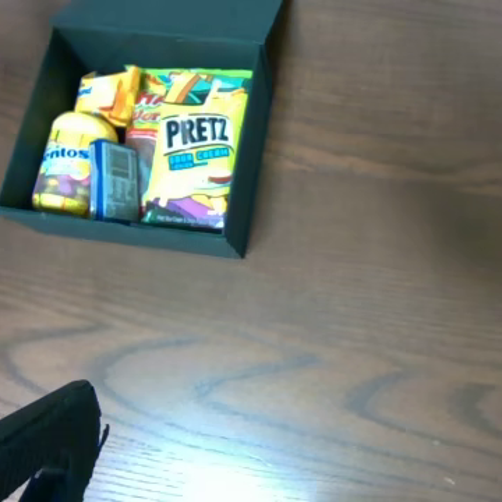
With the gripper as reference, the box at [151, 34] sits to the left.
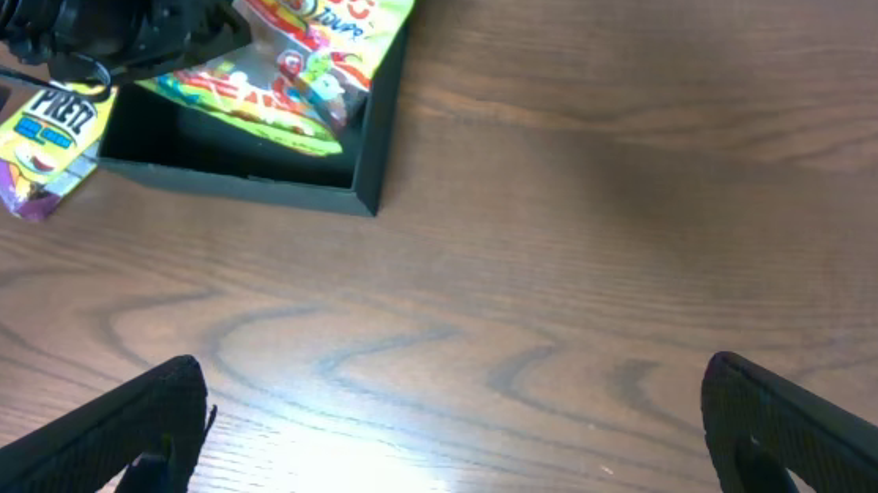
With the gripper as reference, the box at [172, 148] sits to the left.
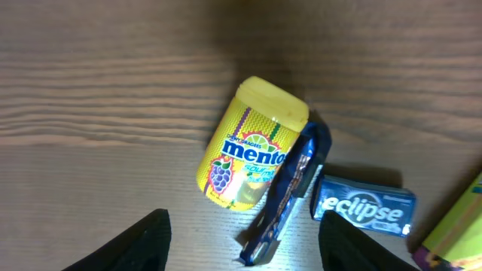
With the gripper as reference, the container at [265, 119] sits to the right.
